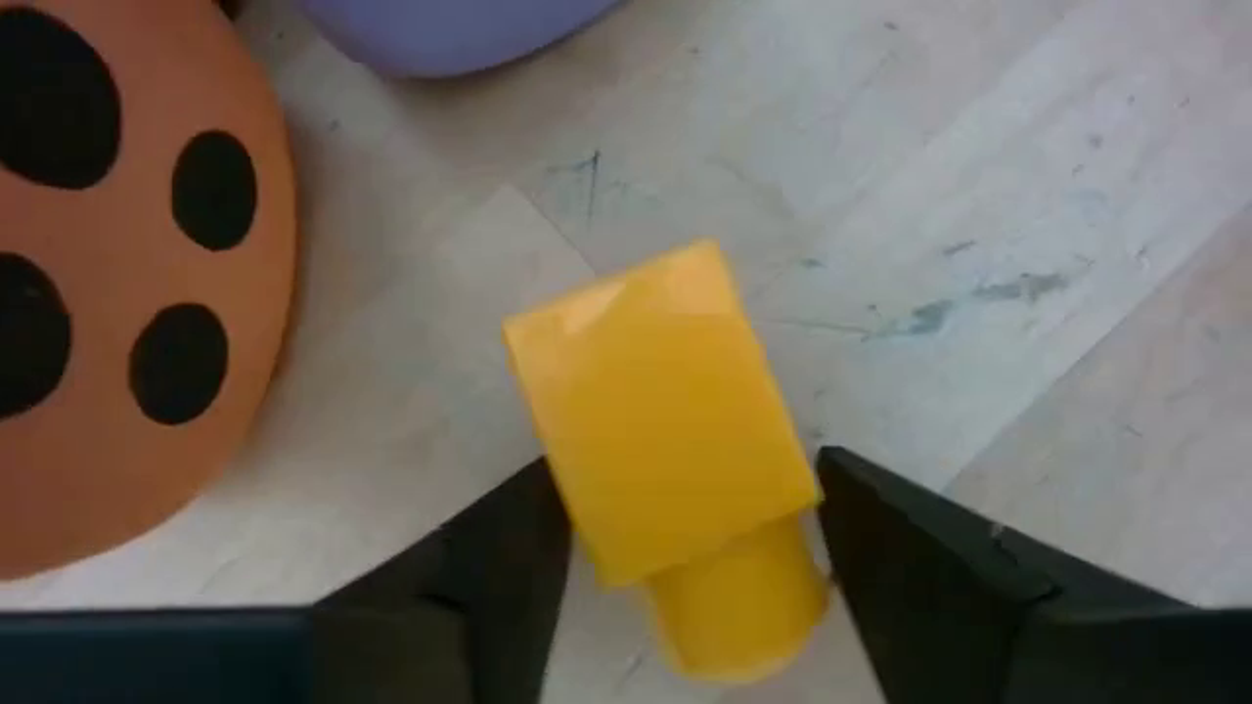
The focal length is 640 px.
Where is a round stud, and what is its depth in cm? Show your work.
Pixel: (734, 595)
Edge pixels: (664, 647), (825, 574)
Size in the image = sqrt((825 - 664)^2 + (647 - 574)^2) = 177 px
Real size ≈ 2.7 cm
Depth = focal length * real size / size in the image = 640 * 2.7 / 177 = 9.8 cm
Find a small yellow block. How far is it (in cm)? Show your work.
Pixel: (664, 435)
Edge pixels: (571, 524), (795, 431)
Size in the image = sqrt((795 - 571)^2 + (524 - 431)^2) = 243 px
Real size ≈ 3.2 cm
Depth = focal length * real size / size in the image = 640 * 3.2 / 243 = 8.4 cm
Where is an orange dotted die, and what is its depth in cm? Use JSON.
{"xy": [118, 276], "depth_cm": 7.8}
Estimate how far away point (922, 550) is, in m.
0.073
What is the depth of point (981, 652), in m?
0.063
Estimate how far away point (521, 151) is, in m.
0.122
